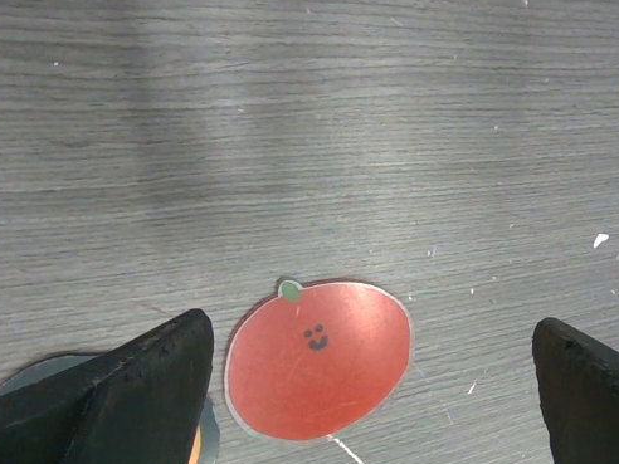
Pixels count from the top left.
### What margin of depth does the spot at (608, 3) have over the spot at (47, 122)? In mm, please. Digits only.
51

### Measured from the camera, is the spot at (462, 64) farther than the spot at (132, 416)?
yes

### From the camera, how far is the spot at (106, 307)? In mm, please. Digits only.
208

